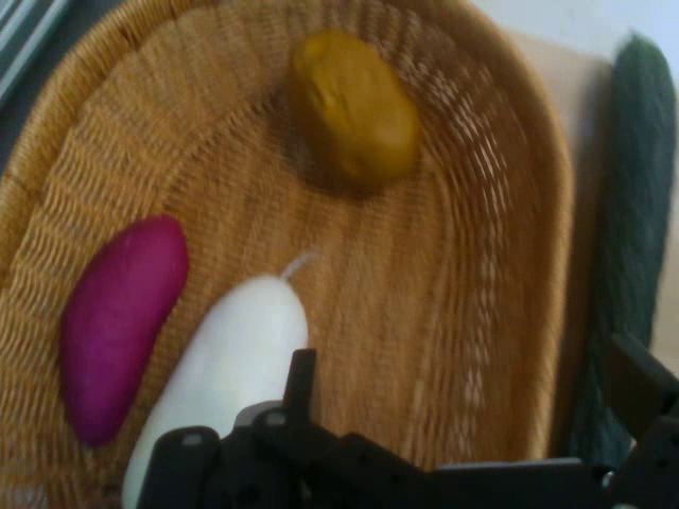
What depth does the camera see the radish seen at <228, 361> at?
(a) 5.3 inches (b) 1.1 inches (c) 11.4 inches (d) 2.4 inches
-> c
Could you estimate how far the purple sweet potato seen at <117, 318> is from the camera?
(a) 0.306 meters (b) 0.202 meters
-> a
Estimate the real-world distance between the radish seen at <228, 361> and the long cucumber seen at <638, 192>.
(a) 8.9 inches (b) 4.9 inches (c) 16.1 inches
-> a
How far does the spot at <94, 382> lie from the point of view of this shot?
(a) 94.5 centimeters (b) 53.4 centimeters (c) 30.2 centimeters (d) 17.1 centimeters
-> c
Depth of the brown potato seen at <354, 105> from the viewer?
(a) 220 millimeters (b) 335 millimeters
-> b
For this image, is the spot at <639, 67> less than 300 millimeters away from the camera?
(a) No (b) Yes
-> a
